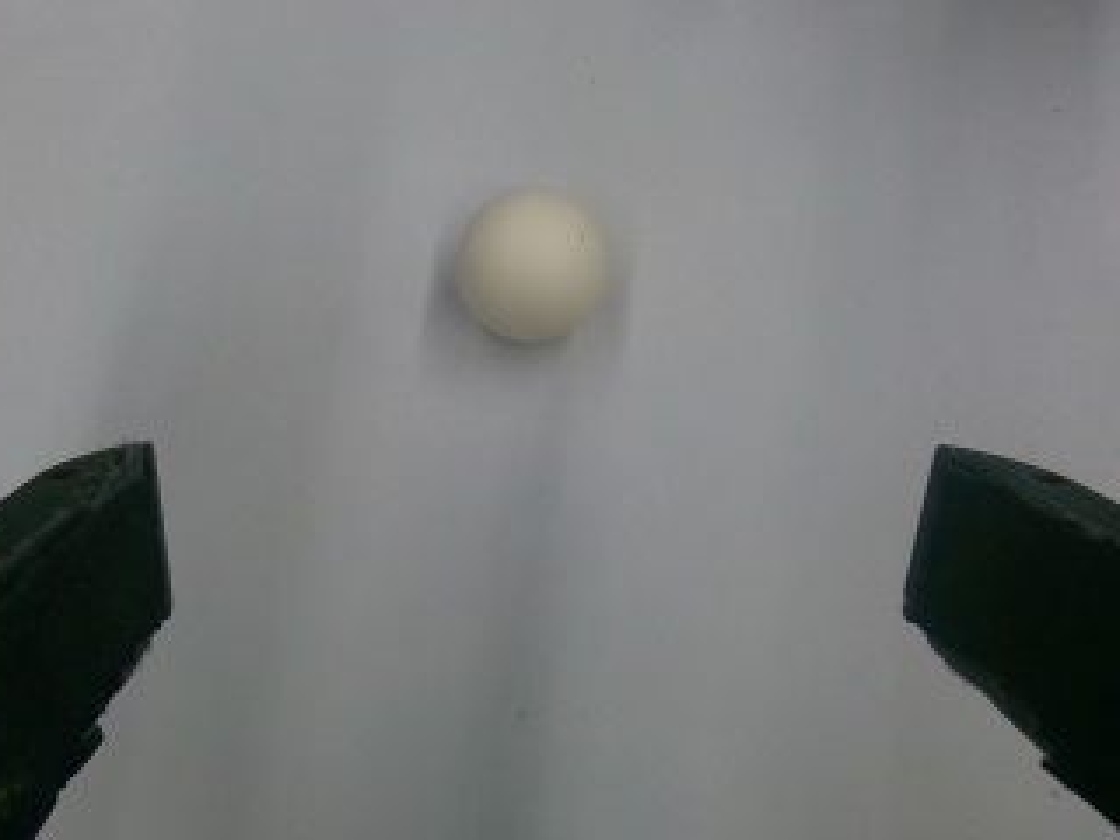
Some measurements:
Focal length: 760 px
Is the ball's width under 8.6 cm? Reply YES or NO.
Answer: YES
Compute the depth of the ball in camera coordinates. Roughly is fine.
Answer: 19 cm
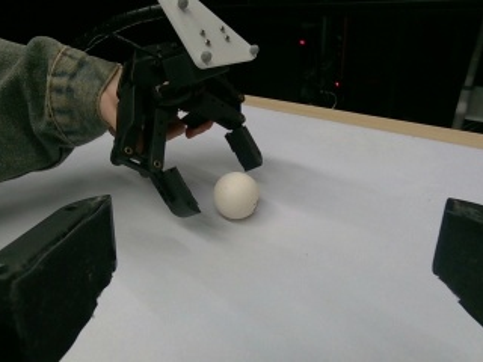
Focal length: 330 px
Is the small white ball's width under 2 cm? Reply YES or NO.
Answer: NO
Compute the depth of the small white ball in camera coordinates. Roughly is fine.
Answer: 27 cm
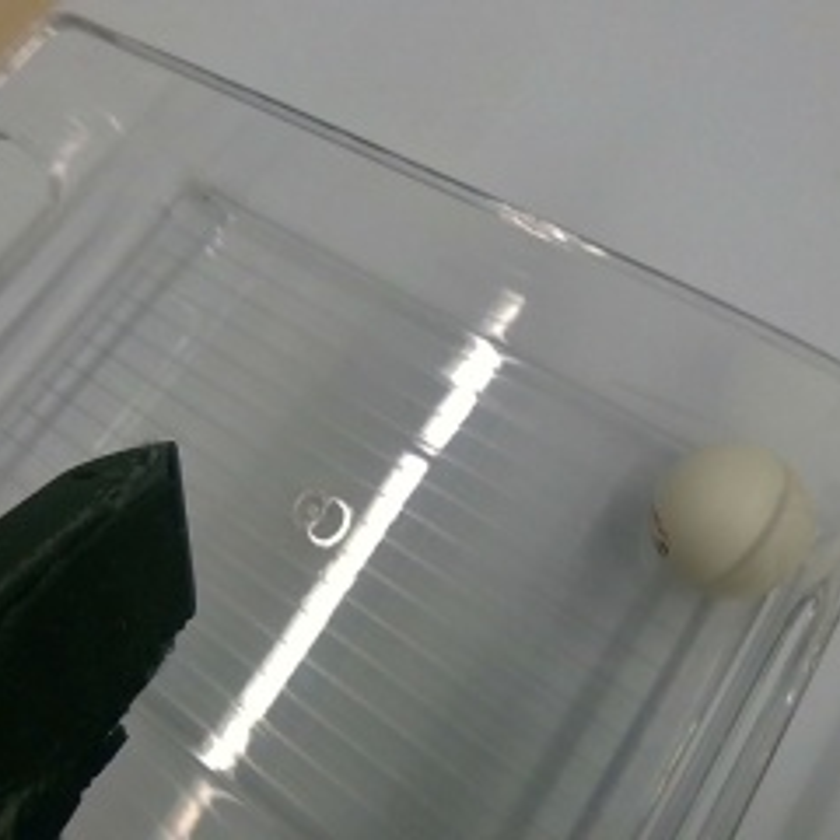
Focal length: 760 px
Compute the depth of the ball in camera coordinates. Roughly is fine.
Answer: 18 cm
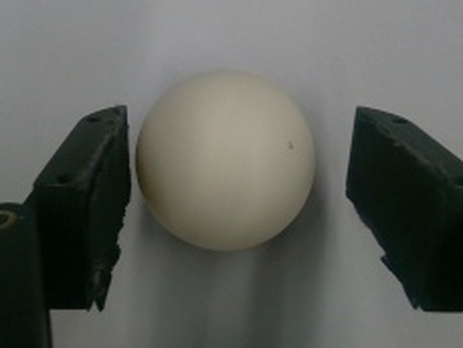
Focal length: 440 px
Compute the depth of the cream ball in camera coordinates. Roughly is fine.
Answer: 8 cm
